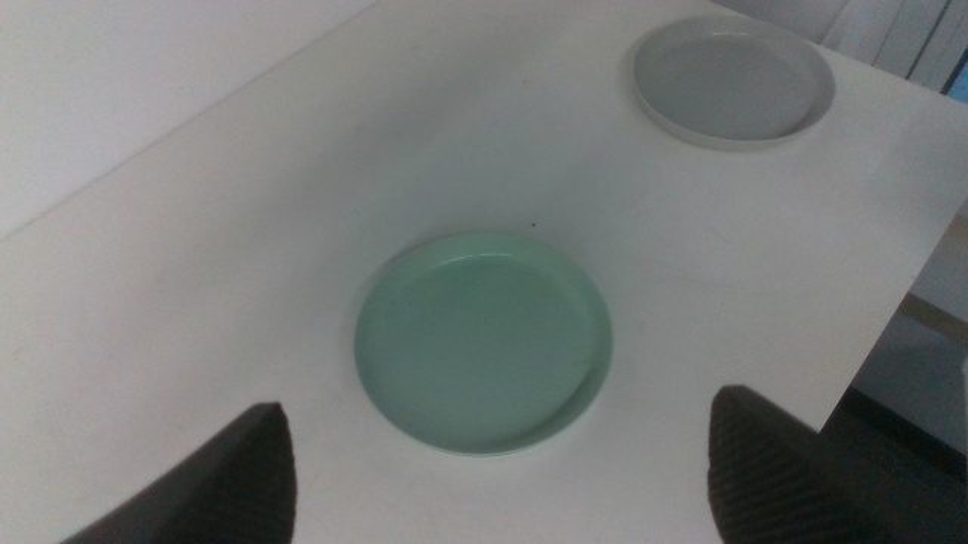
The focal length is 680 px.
Straight-line range from the fingertips to the pale mint green bowl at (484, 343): 39.6 centimetres.
